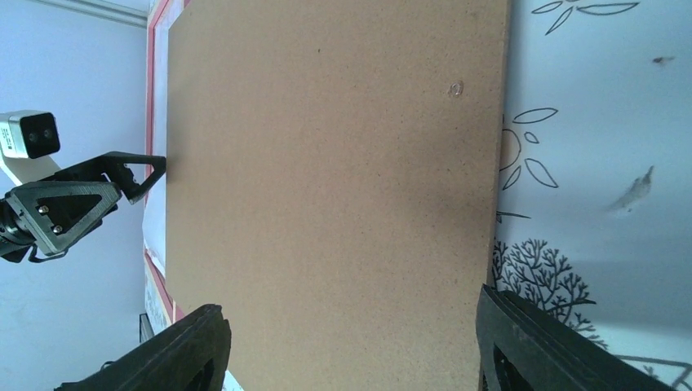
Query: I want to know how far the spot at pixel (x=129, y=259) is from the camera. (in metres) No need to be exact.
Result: 0.86 metres
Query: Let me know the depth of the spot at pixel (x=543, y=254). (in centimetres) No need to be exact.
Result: 9 centimetres
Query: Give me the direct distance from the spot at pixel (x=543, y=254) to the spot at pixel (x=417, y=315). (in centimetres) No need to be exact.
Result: 5 centimetres
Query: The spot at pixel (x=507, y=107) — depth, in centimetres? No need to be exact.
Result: 9 centimetres
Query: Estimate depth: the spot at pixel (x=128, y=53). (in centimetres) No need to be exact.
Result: 82 centimetres
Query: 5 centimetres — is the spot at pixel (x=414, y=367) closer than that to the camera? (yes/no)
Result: no
